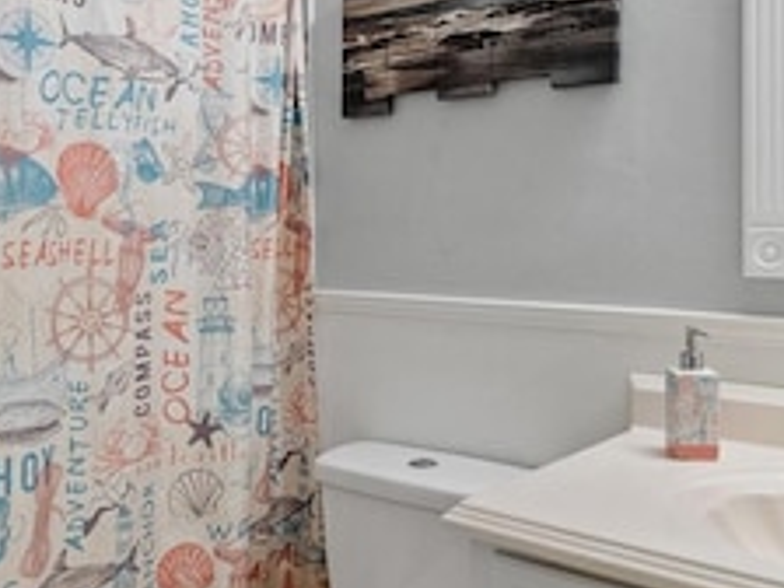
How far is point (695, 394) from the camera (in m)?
1.194
